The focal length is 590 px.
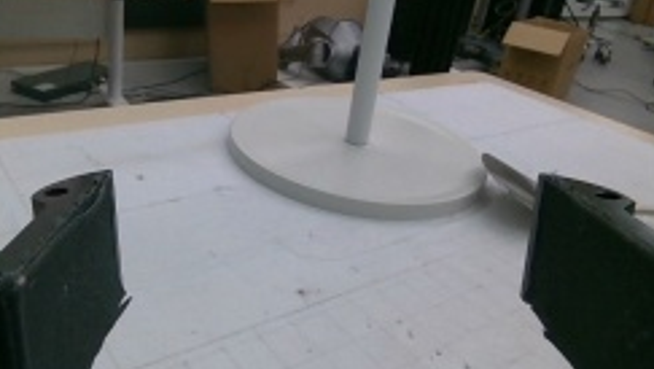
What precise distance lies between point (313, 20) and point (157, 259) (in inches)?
112.54

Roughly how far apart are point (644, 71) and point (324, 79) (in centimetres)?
242.9

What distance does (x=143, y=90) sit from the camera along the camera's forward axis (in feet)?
7.893

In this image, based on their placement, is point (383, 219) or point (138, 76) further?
point (138, 76)

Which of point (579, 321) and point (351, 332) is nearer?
point (579, 321)

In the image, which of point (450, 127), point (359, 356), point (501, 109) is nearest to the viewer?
point (359, 356)

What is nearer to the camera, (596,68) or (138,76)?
(138,76)

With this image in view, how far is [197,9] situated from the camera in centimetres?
269.4

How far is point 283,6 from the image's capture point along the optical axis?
3080 mm

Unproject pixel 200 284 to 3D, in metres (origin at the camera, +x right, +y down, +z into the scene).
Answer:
(-0.067, 0.053, 0.305)

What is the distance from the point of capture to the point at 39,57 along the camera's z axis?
2.373 m

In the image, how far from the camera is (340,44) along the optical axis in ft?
8.972

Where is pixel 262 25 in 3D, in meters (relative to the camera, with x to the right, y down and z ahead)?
(-0.270, -0.653, 2.383)

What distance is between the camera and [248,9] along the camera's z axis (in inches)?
91.94

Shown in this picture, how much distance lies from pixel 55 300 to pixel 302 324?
0.225 meters

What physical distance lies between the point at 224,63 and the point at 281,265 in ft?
7.212

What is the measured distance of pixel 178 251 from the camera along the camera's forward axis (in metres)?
0.328

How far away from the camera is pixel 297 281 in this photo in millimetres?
322

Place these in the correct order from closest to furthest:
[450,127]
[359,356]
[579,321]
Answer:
[579,321]
[359,356]
[450,127]

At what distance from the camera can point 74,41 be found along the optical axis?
2.369 metres

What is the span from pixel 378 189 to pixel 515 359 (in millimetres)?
154

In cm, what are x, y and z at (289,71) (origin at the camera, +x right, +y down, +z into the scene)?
(-18.4, -53.3, 275.2)

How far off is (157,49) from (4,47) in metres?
0.668
